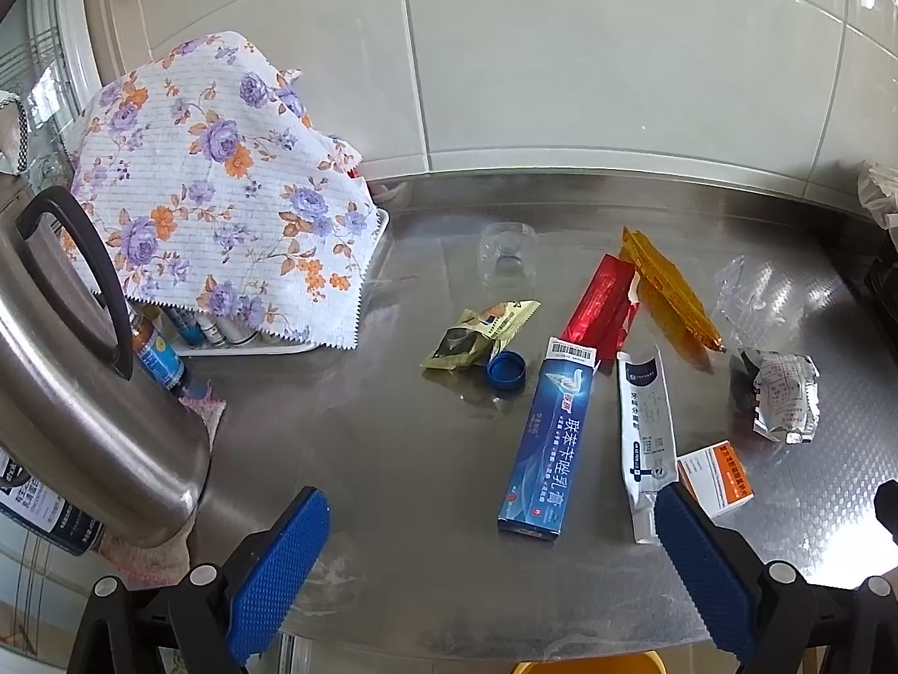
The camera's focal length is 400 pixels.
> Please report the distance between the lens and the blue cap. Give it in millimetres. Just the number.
331
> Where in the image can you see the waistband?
Can't see any waistband.
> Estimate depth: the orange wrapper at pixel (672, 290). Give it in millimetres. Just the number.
355
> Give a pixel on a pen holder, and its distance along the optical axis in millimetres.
Not in this picture.
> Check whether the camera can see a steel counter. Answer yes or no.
Yes.
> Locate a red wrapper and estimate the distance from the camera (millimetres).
(603, 310), 365 millimeters
